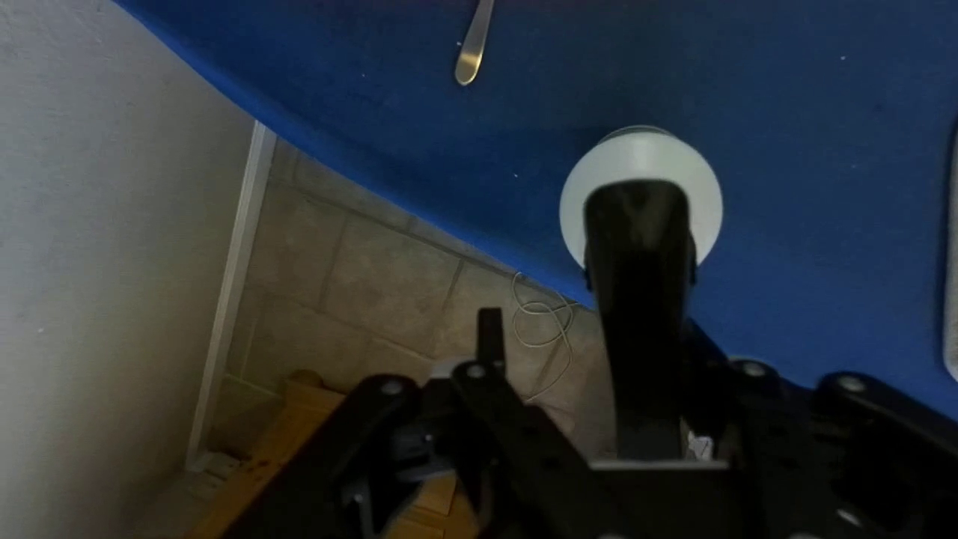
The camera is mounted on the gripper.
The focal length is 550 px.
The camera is 0.359m above the table.
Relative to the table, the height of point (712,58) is 0.000m.
